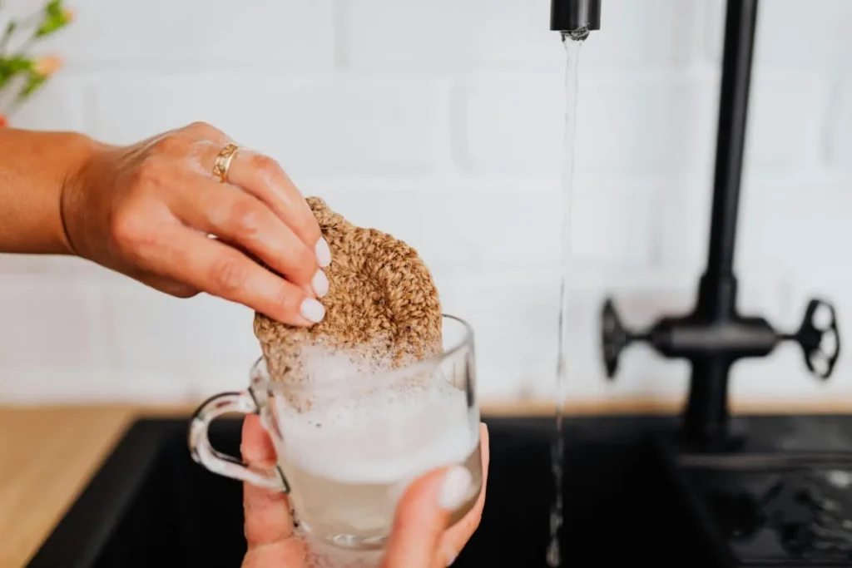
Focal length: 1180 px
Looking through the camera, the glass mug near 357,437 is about 45.6 centimetres away.
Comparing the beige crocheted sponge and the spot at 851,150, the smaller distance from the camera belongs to the beige crocheted sponge.
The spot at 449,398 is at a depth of 47.3 centimetres.
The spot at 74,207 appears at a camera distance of 53.0 centimetres.
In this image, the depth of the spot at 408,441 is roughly 46.0 centimetres.
